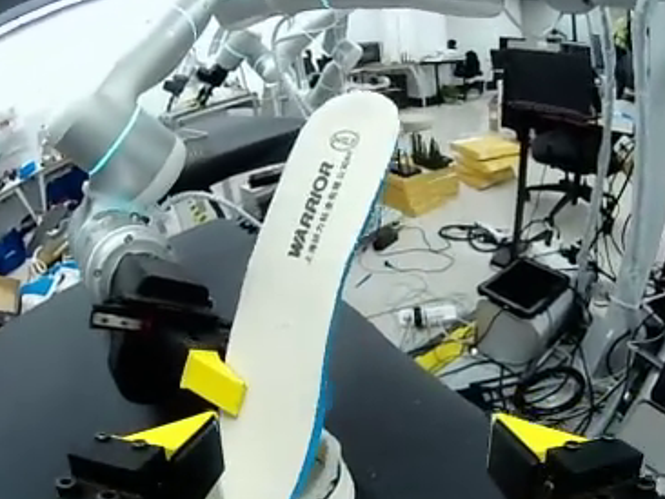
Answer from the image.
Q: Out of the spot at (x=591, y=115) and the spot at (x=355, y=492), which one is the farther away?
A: The spot at (x=591, y=115).
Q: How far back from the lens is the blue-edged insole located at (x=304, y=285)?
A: 18.4 cm.
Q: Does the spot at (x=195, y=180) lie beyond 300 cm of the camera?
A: No.
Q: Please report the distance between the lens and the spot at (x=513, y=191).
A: 248.3 cm.
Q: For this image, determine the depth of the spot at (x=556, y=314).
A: 96.1 cm.
